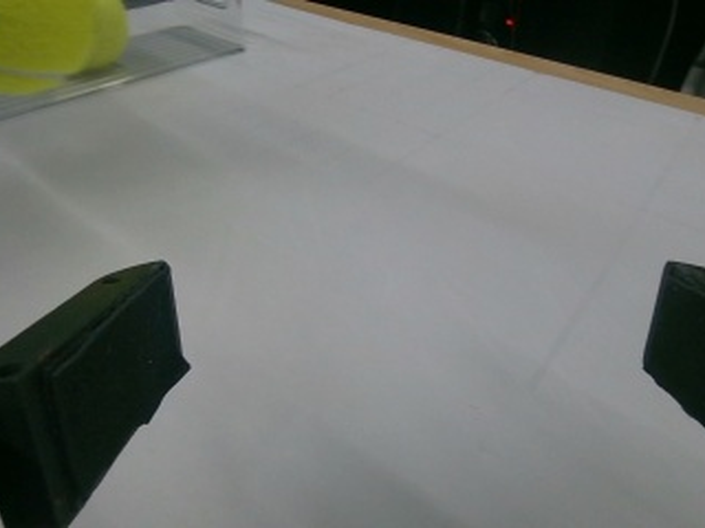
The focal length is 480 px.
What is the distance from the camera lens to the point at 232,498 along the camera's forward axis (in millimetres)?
128

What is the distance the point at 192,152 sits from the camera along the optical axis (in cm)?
26.9

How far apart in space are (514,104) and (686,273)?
0.28m

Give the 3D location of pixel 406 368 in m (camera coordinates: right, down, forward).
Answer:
(0.018, 0.035, 0.159)

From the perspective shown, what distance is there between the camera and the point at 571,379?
0.16m

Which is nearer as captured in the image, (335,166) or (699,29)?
(335,166)

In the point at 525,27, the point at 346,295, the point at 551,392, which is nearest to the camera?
the point at 551,392

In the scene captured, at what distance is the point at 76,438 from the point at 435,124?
277mm

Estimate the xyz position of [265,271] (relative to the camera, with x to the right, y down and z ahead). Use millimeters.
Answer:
(-35, 3, 195)

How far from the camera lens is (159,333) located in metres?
0.08

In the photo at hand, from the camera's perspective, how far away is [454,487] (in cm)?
13.0

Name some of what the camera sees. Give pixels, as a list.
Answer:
- held tennis ball (18, 45)

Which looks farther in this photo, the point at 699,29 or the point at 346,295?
the point at 699,29

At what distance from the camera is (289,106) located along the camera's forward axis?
1.037 ft

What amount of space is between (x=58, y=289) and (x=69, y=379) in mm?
147

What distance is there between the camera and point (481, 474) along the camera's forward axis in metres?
0.13

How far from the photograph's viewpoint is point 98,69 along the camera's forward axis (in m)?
0.35

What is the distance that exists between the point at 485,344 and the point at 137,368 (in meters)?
0.12
